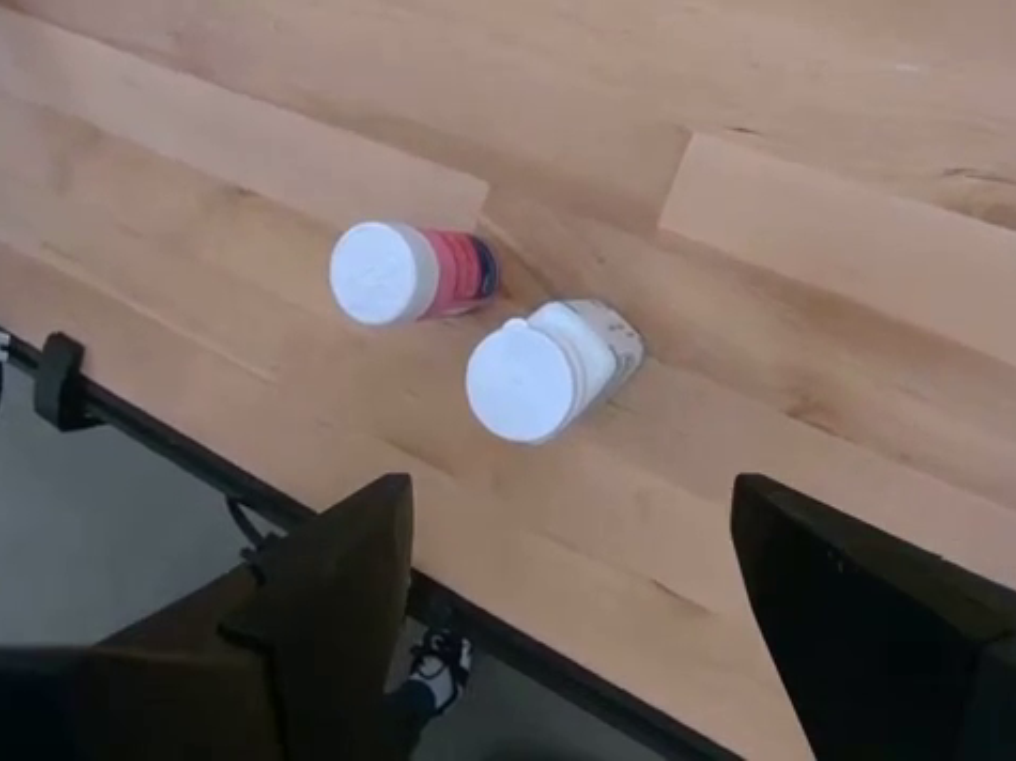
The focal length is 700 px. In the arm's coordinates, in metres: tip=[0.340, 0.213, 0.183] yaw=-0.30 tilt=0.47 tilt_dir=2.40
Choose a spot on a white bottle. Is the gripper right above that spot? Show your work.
White bottle: at (574, 362)
Where the gripper would land: (739, 356)
Offset right in the picture ≈ -0.043 m
Offset up in the picture ≈ 0.004 m
Picture right, in the arm's axes = (cos(yaw), sin(yaw)) = (cos(-0.30), sin(-0.30)) = (0.955, -0.296)
Picture up, in the arm's axes = (-sin(yaw), cos(yaw)) = (0.296, 0.955)
Move = offset right * picture right + offset up * picture up = -0.043 * (0.955, -0.296) + 0.004 * (0.296, 0.955) = (-0.040, 0.017) m
New position = tip + move = (0.340, 0.213) + (-0.040, 0.017) = (0.300, 0.230) m
Distance to move = sqrt((-0.040)^2 + 0.017^2) = 0.043 m
Lined up (within 0.02 m)? 0.043 >= 0.02, so no
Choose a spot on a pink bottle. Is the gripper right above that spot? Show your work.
Pink bottle: at (445, 272)
Where the gripper would land: (739, 356)
Offset right in the picture ≈ -0.105 m
Offset up in the picture ≈ 0.034 m
Picture right, in the arm's axes = (cos(yaw), sin(yaw)) = (cos(-0.30), sin(-0.30)) = (0.955, -0.296)
Picture up, in the arm's axes = (-sin(yaw), cos(yaw)) = (0.296, 0.955)
Move = offset right * picture right + offset up * picture up = -0.105 * (0.955, -0.296) + 0.034 * (0.296, 0.955) = (-0.090, 0.064) m
New position = tip + move = (0.340, 0.213) + (-0.090, 0.064) = (0.250, 0.277) m
Distance to move = sqrt((-0.090)^2 + 0.064^2) = 0.110 m
Lined up (within 0.02 m)? 0.110 >= 0.02, so no
